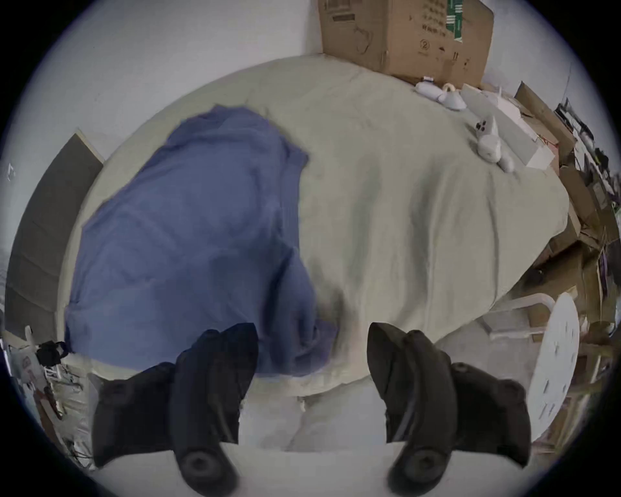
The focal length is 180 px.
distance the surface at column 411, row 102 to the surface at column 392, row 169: 10.2 inches.
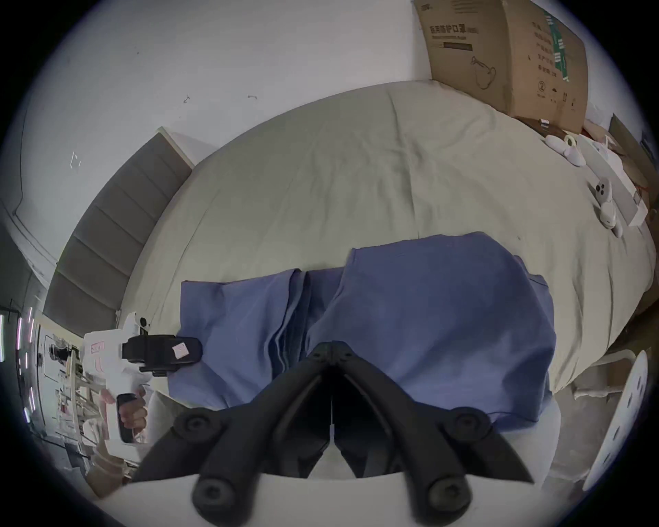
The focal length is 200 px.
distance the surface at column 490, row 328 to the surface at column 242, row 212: 17.0 inches.
